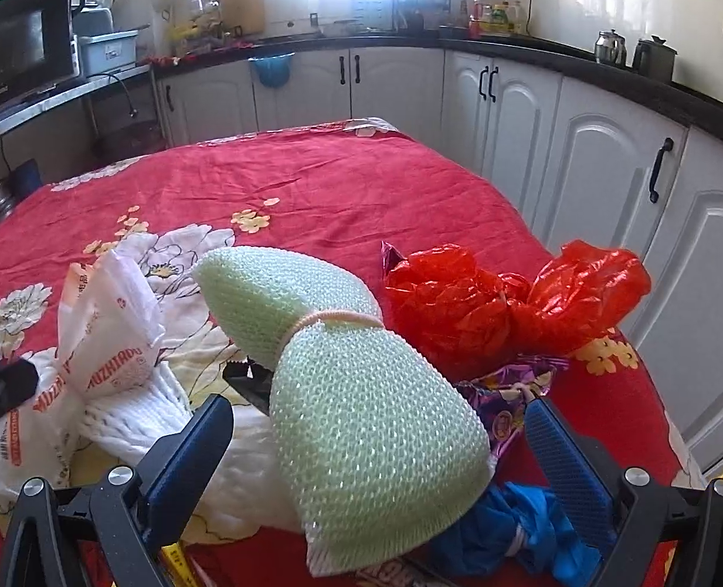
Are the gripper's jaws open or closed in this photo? Open
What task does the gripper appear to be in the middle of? It seems to be reaching to pick up an item from a cluttered table.
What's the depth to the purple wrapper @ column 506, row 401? Judging by eye, the purple wrapper @ column 506, row 401 is 14.7 centimetres from the camera.
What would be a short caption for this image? Gripper over bundled wrappings on a kitchen table
